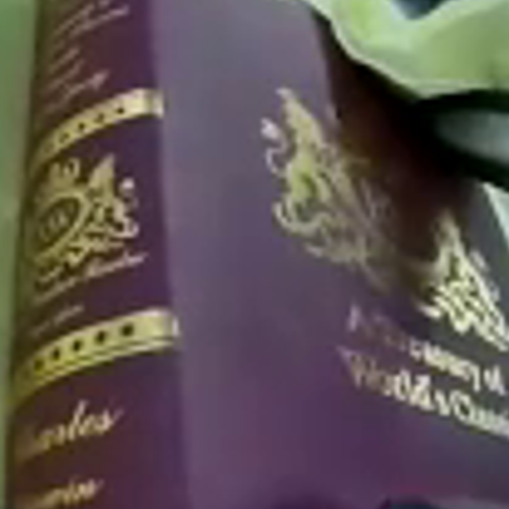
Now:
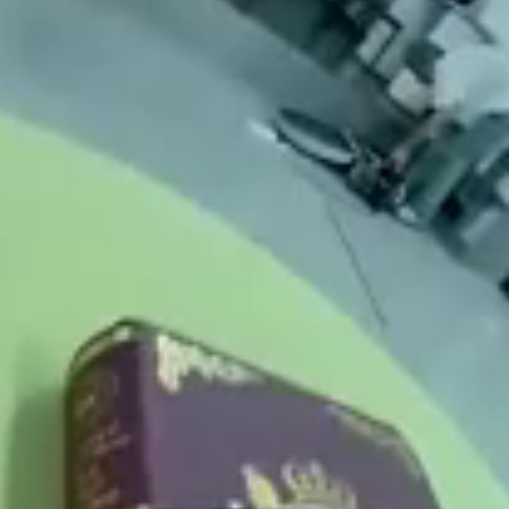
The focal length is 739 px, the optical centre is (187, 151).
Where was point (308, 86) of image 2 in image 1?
out of view
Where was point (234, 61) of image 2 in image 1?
out of view
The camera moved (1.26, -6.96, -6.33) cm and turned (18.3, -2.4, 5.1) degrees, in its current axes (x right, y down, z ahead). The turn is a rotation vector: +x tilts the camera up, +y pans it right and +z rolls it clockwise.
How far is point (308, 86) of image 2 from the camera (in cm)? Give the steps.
Same point in image 1: out of view, so can't triangulate
Depth by eye ≈ 401.3 cm
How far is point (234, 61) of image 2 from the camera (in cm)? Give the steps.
Same point in image 1: out of view, so can't triangulate
Depth by eye ≈ 390.4 cm
